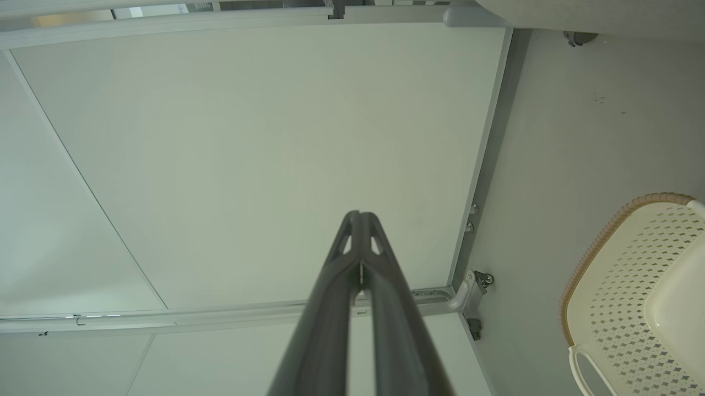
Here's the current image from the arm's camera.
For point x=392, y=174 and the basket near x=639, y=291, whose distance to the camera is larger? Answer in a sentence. In terms of distance to the camera, between point x=392, y=174 and the basket near x=639, y=291 the larger belongs to point x=392, y=174.
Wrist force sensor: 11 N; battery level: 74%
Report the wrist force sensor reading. The wrist force sensor reads 11 N.
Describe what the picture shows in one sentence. A gray gripper points toward large pale panels with a metal frame on casters, with a cream perforated basket on the gray floor at the right.
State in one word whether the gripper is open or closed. Closed
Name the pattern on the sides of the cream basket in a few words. Rows of small holes
